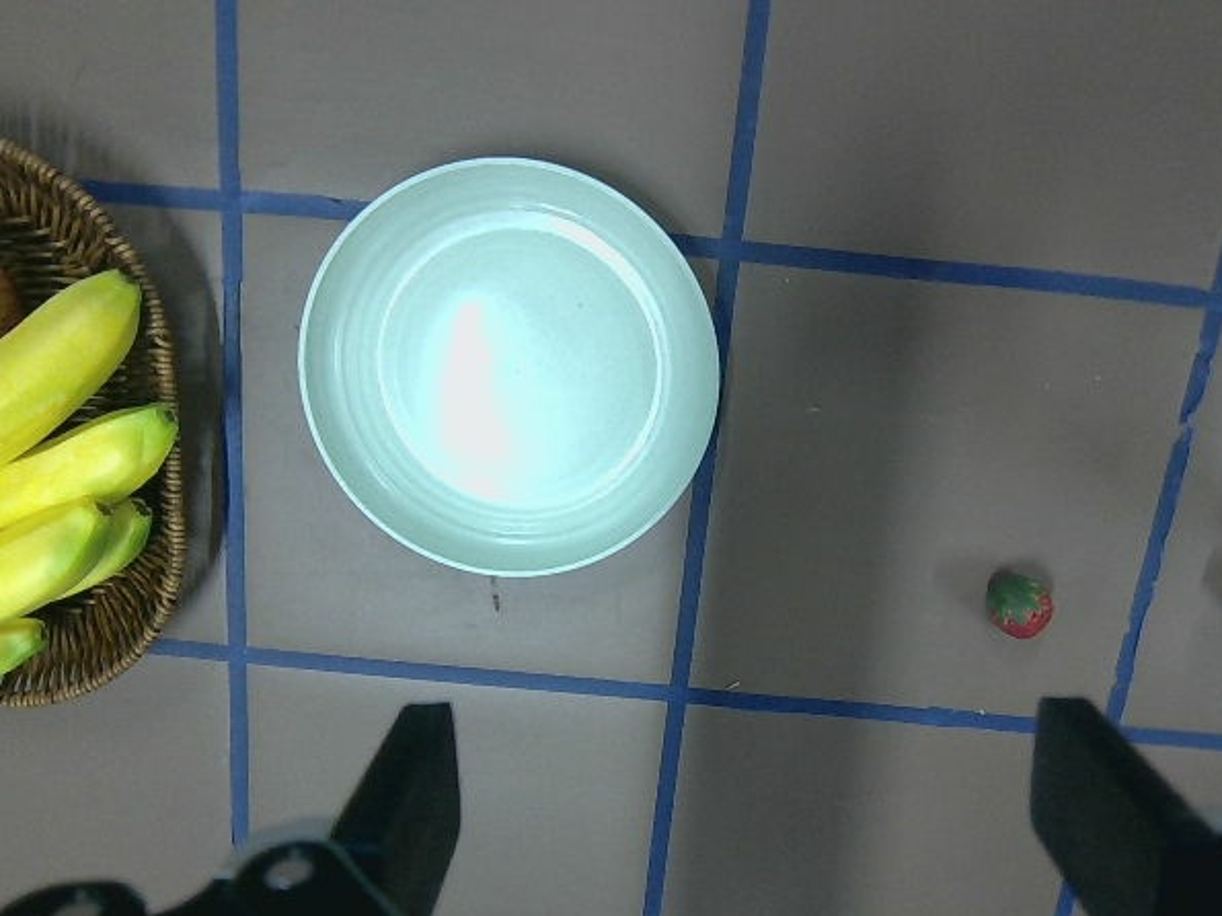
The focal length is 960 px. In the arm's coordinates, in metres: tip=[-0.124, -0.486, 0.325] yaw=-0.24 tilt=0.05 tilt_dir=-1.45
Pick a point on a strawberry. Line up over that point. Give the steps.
Strawberry: at (1019, 604)
Going straight down, the gripper lands at: (701, 412)
Gap right in the picture: about 0.156 m
Gap up in the picture: about -0.099 m
Picture right, in the arm's axes = (cos(yaw), sin(yaw)) = (cos(-0.24), sin(-0.24)) = (0.971, -0.238)
Picture up, in the arm's axes = (-sin(yaw), cos(yaw)) = (0.238, 0.971)
Move = gap right * picture right + gap up * picture up = 0.156 * (0.971, -0.238) + (-0.099) * (0.238, 0.971) = (0.128, -0.133) m
New position = tip + move = (-0.124, -0.486) + (0.128, -0.133) = (0.004, -0.619) m
Distance to move = sqrt(0.128^2 + (-0.133)^2) = 0.185 m
Lined up already (within 0.02 m)? 0.185 >= 0.02, so no
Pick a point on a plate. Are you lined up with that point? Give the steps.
Plate: at (508, 374)
Going straight down, the gripper lands at: (701, 412)
Gap right in the picture: about -0.093 m
Gap up in the picture: about 0.016 m
Picture right, in the arm's axes = (cos(yaw), sin(yaw)) = (cos(-0.24), sin(-0.24)) = (0.971, -0.238)
Picture up, in the arm's axes = (-sin(yaw), cos(yaw)) = (0.238, 0.971)
Move = gap right * picture right + gap up * picture up = -0.093 * (0.971, -0.238) + 0.016 * (0.238, 0.971) = (-0.086, 0.038) m
New position = tip + move = (-0.124, -0.486) + (-0.086, 0.038) = (-0.210, -0.448) m
Distance to move = sqrt((-0.086)^2 + 0.038^2) = 0.094 m
Lined up (within 0.02 m)? 0.094 >= 0.02, so no
